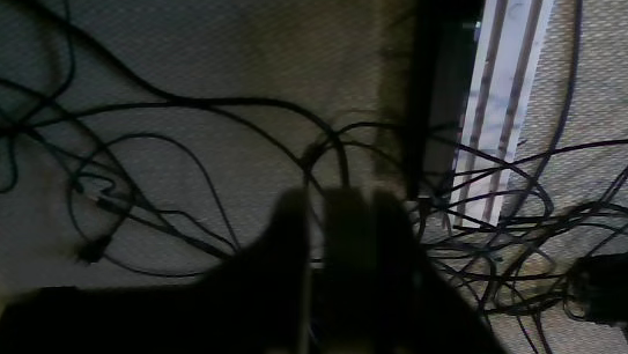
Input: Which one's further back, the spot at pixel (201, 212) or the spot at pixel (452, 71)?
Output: the spot at pixel (201, 212)
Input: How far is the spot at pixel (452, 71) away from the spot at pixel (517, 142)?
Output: 14.8 centimeters
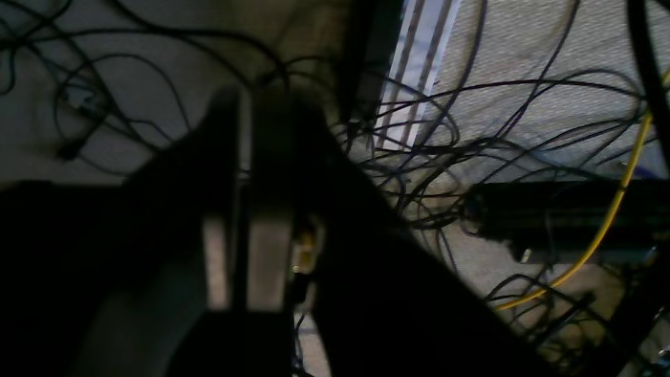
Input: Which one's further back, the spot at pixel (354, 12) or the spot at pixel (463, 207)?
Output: the spot at pixel (463, 207)
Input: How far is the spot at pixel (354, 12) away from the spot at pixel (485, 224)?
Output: 40.1 centimeters
